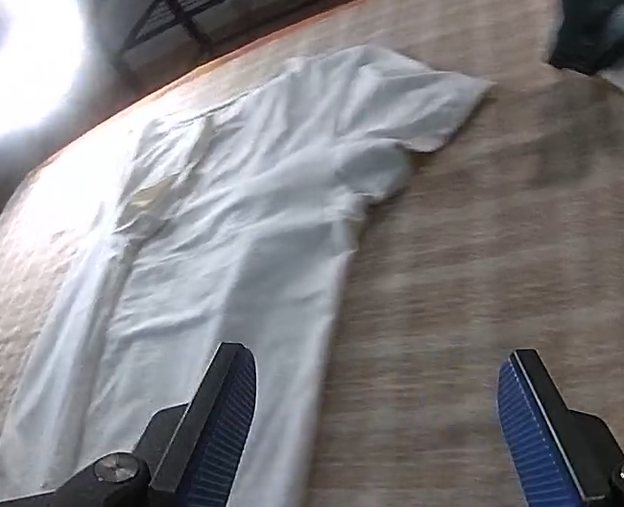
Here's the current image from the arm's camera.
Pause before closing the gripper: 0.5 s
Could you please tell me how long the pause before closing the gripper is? The pause before closing the gripper is 0.5 s.
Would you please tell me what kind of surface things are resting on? A brownish checked fabric surface
Tell me the distance from the viewpoint to pixel (582,106). Approximately 12.4 inches
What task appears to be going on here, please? Probably folding or handling clothing
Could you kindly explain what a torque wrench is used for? A torque wrench is used to tighten a bolt or nut to a specific torque.
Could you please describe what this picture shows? A pale short-sleeved shirt lies spread out on a brownish checked fabric surface, with two black and blue gripper jaws in the foreground and a bright light at the upper left.
